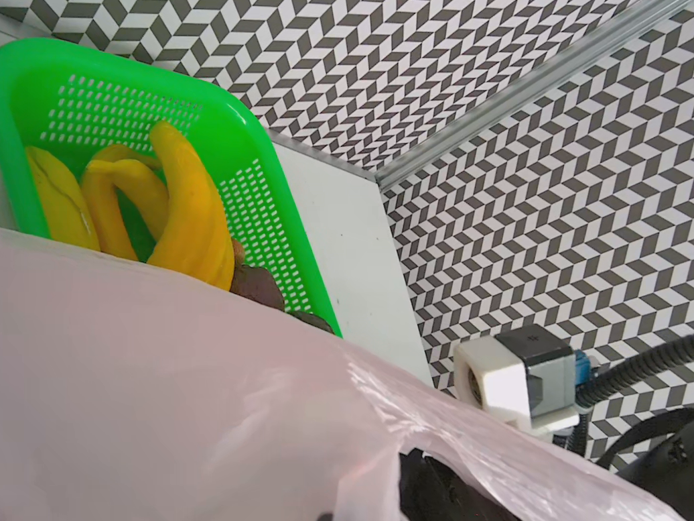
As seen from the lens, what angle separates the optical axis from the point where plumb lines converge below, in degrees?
58
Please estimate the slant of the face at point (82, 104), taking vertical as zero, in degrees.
11
